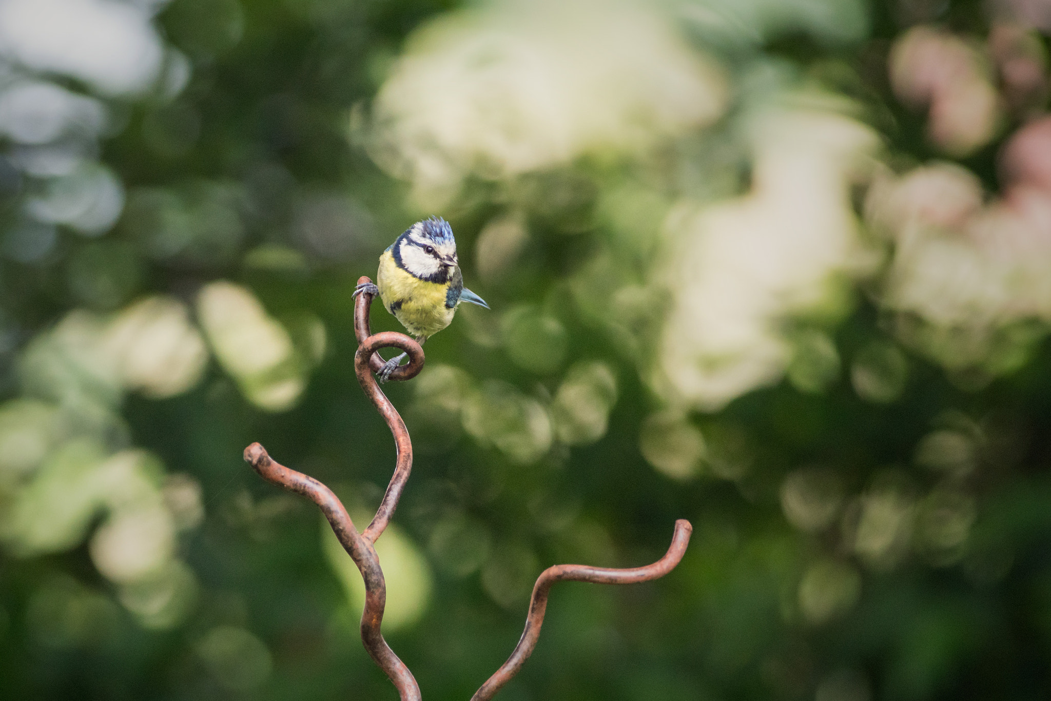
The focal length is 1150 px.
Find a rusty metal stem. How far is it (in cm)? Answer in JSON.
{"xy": [382, 402], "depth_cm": 58.2}
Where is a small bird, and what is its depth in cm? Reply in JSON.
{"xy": [422, 281], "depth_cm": 64.8}
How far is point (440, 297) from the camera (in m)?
0.646
